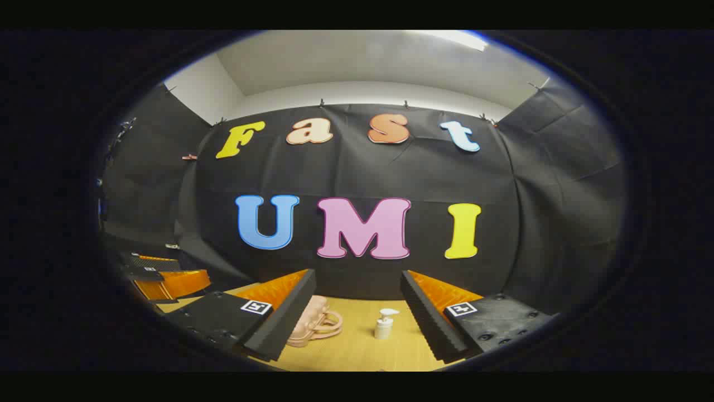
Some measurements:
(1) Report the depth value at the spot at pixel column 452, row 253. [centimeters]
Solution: The depth is 65.3cm.
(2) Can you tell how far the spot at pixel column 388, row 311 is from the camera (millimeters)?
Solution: I'd estimate 389mm.
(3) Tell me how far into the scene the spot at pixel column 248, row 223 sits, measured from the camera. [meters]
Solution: It's about 0.693m away.
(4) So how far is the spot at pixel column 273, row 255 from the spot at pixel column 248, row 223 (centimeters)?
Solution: The distance is about 20.7cm.
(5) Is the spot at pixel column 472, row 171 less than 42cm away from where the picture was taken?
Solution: no
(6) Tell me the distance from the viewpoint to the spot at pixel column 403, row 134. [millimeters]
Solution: 774mm or so.
